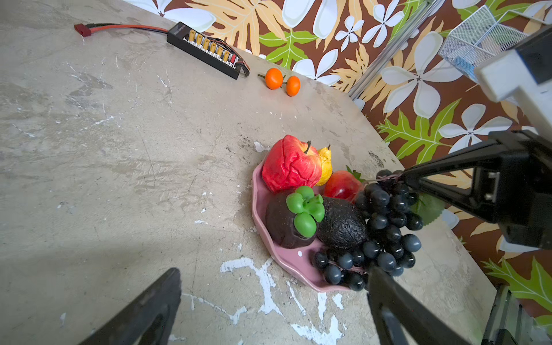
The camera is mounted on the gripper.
How far must I translate sideways so my jaws align with the fruit bowl at x=294, y=259? Answer in cm. Format: JSON Count right as positive.
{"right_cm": 2.3}
For alignment with the yellow fruit at x=325, y=151, is a left correction of the hand required? Format: JSON
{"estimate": false}
how far do I still have to push forward to be even with the yellow fruit at x=325, y=151
Answer in cm. Format: JSON
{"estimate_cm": 19.7}
So how far away from us is the fruit bowl at x=294, y=259 in this picture? Answer in cm. Format: JSON
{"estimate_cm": 22.1}
